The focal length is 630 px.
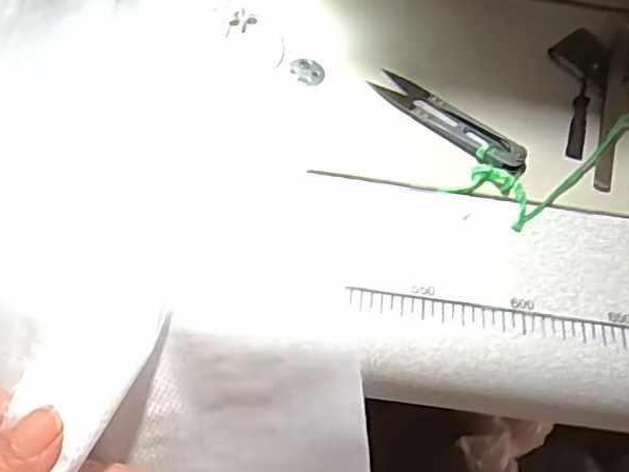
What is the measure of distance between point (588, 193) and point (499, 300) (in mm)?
91

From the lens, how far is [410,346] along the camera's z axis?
295mm

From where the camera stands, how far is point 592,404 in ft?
0.98

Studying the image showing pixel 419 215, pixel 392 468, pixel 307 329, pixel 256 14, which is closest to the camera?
pixel 307 329

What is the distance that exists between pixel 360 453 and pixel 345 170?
0.473 feet

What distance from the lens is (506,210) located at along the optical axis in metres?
0.34

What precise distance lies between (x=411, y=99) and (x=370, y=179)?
0.07 metres

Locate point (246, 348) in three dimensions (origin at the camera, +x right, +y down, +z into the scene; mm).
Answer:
(-32, 52, 294)

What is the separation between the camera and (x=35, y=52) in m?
0.31

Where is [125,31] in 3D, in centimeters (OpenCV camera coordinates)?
(-9.7, -10.5, 32.4)

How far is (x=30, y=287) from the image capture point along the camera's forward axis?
25.8 cm

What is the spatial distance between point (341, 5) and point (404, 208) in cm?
15.3

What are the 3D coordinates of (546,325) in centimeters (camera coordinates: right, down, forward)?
(11.4, 4.4, 30.6)

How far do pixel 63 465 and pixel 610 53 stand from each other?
37.9 centimetres

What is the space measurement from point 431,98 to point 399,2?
8.0 centimetres

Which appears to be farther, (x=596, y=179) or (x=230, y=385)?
(x=596, y=179)

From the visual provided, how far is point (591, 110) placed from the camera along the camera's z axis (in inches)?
14.70

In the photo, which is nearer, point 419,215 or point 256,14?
point 419,215

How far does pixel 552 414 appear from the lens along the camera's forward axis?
0.30 m

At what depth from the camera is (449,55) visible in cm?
39.5

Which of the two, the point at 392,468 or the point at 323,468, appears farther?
the point at 392,468

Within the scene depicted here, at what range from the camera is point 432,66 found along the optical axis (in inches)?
15.36

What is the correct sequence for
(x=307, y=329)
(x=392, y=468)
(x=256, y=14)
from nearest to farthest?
(x=307, y=329)
(x=256, y=14)
(x=392, y=468)
